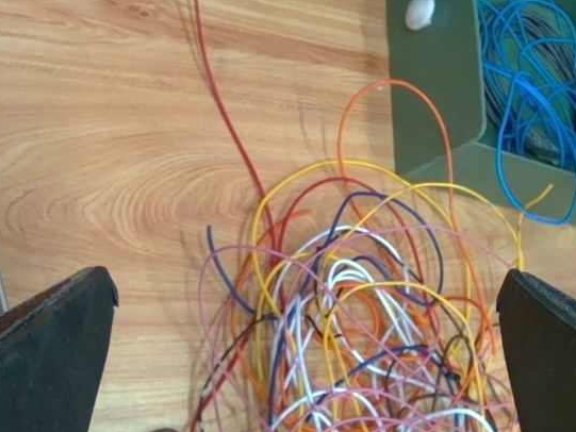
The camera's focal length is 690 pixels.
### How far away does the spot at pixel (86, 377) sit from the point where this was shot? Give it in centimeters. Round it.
13 centimeters from the camera.

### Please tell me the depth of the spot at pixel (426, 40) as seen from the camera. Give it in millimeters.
It's 387 millimeters away.

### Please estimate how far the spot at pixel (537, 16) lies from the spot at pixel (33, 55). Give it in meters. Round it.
Approximately 0.36 meters.

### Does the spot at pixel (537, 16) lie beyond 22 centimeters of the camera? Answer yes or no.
yes

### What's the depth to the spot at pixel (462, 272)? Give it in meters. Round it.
About 0.40 meters.

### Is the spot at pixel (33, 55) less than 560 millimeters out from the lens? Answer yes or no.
yes

